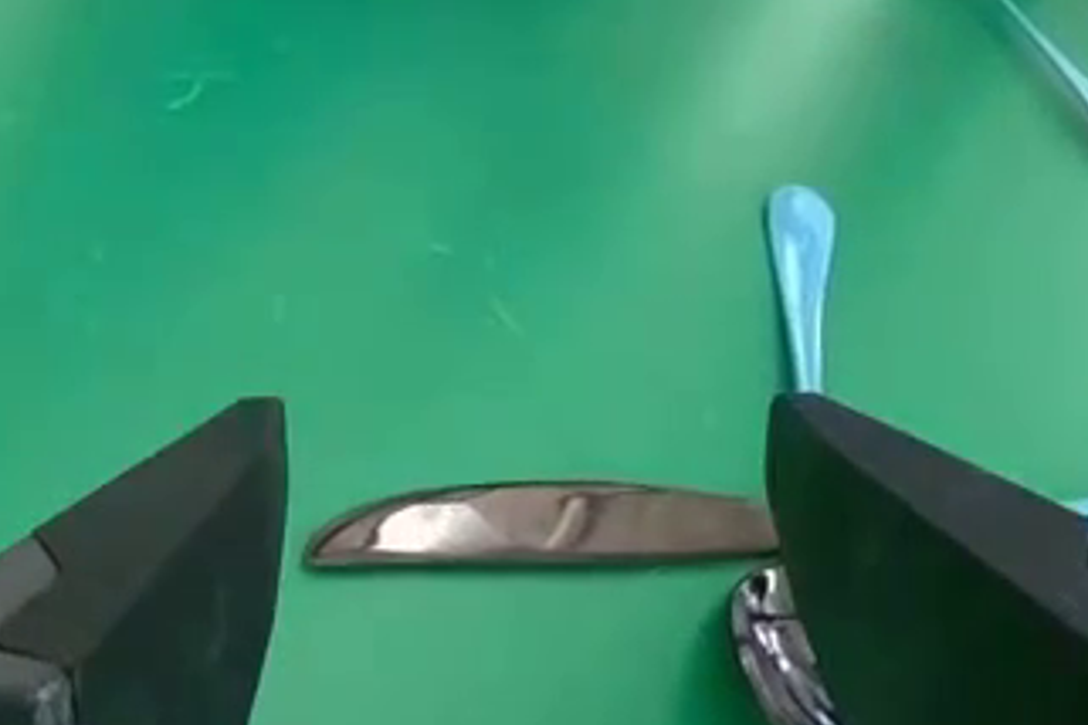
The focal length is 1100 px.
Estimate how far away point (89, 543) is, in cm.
7.3
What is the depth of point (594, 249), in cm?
29.5
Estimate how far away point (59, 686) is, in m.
0.057
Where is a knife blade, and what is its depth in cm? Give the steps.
Location: (530, 530)
Edge pixels: (538, 482), (540, 563)
Apparent size = √((540 − 538)² + (563 − 482)²) = 81 px
True size ≈ 1.8 cm
Distance = focal length × true size / apparent size = 1100 × 1.8 / 81 = 24.4 cm
